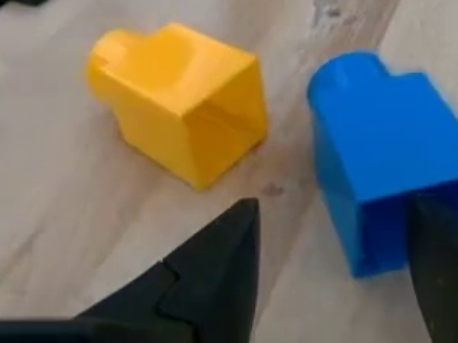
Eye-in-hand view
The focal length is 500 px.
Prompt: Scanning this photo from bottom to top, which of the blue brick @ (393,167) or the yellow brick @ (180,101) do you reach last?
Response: the yellow brick

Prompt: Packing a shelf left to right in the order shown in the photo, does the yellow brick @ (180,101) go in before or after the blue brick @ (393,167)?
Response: before

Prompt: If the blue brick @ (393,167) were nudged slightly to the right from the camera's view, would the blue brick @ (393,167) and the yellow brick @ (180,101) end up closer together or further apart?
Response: further apart

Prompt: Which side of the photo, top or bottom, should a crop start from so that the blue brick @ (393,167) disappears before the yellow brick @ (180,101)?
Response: bottom

